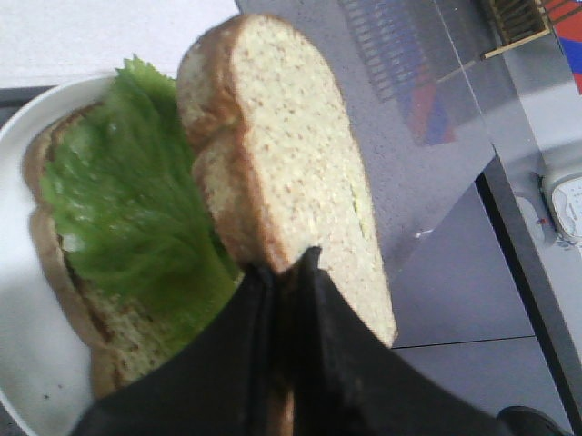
- Tell me if the point at (85, 36) is farther away than the point at (340, 203). Return a boolean.
- True
- How far away from the viewer does the point at (210, 339) sit? A rough figure will do. Tell me briefly.
- That's 3in.
- Any idea how far the point at (217, 221) is from the point at (281, 60)? A rough figure will do. Tell me briefly.
- Around 2in.
- At what distance from the camera does the point at (536, 304) appear? A rough figure will do. Tell me briefly.
- It's 39in away.
- Let me know the depth of the point at (217, 221). A rough figure will do. Tell me briefly.
- About 5in from the camera.
- In this picture, how far from the camera is the point at (281, 60)? A rough figure will do. Tell me briefly.
- I'd say 5in.
- Give me the depth of the point at (361, 183). A rough figure will do. Tell me briefly.
- 7in, roughly.
